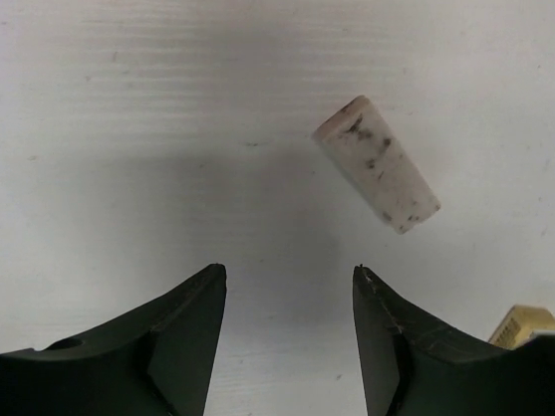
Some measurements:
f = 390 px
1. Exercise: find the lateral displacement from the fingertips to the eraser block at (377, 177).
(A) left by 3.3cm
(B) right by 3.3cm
B
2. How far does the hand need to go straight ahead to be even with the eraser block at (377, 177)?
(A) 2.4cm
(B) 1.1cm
A
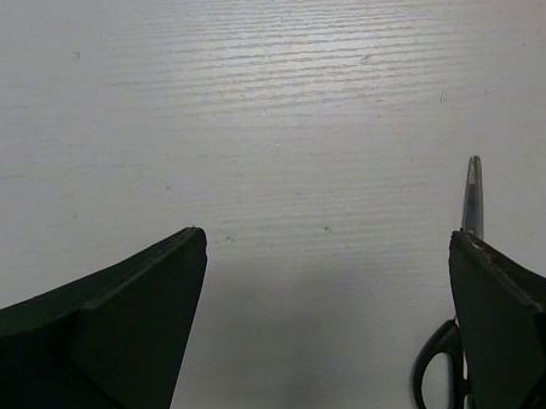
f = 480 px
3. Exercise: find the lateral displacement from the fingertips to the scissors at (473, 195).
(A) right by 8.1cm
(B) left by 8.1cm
A
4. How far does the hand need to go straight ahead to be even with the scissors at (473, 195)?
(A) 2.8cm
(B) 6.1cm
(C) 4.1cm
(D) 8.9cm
D
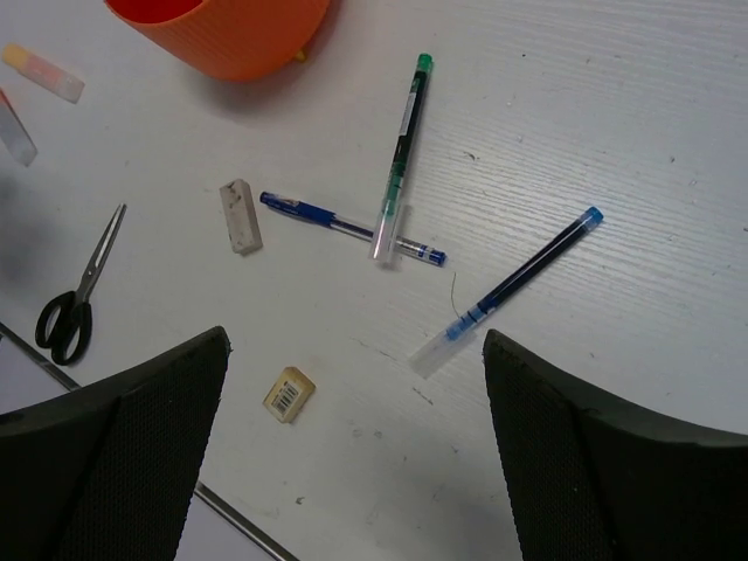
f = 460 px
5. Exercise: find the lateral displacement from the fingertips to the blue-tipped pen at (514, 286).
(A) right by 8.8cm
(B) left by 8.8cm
A
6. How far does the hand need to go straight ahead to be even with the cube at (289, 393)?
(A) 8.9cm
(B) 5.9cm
B
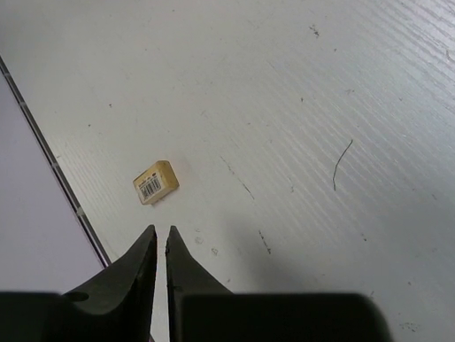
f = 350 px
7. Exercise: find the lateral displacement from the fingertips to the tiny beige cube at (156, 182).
left by 0.9cm
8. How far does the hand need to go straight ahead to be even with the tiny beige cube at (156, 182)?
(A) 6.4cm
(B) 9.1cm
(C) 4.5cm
B
